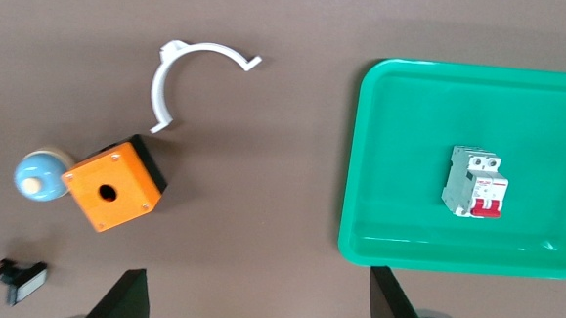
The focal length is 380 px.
Operator: How broad is the circuit breaker at x=476, y=182?
1) 66 millimeters
2) 151 millimeters
3) 100 millimeters
Robot: 1) 66 millimeters
Operator: what depth is the circuit breaker at x=476, y=182 at
1) 407 millimeters
2) 228 millimeters
3) 725 millimeters
Robot: 1) 407 millimeters
